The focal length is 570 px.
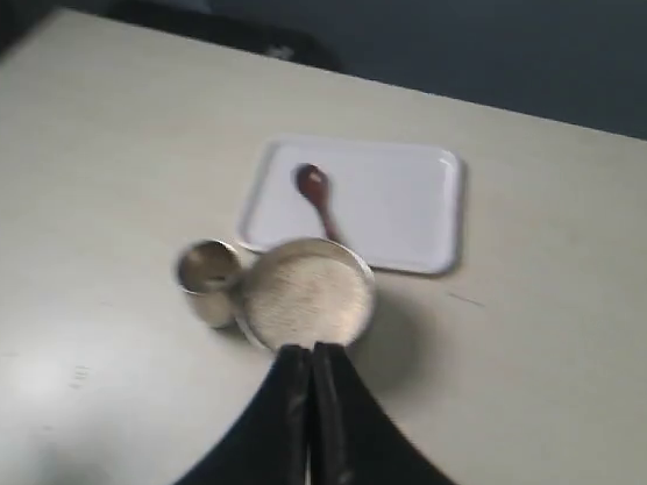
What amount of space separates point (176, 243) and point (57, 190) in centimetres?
22.7

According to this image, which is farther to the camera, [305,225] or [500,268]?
[305,225]

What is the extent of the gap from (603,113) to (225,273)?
28.89 inches

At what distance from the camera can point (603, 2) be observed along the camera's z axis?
2.792 feet

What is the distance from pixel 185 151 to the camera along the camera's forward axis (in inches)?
32.35

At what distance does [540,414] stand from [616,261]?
19.5cm

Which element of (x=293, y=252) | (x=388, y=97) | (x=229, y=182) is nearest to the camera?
(x=293, y=252)

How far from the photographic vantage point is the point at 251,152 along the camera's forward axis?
2.623 feet

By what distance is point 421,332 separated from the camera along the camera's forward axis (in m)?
0.597

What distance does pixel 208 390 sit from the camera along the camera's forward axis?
593 millimetres

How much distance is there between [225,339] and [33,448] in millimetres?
216

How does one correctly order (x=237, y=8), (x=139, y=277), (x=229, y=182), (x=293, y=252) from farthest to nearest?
(x=237, y=8) > (x=229, y=182) > (x=139, y=277) > (x=293, y=252)

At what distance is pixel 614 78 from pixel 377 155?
46.3 cm

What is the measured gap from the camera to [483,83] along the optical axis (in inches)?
41.37

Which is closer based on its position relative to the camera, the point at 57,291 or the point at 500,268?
the point at 500,268

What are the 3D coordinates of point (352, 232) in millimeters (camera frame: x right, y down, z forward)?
(34, -13, 687)

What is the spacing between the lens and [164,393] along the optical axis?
597 millimetres

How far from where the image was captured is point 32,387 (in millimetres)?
625

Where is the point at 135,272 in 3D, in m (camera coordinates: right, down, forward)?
(-0.229, 0.037, 0.699)

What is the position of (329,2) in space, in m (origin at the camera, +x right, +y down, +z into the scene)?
(0.012, -0.454, 1.084)

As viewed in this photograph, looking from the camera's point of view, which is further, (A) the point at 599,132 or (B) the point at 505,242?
(A) the point at 599,132

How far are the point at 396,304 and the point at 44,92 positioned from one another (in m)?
0.725

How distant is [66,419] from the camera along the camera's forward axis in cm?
59.6
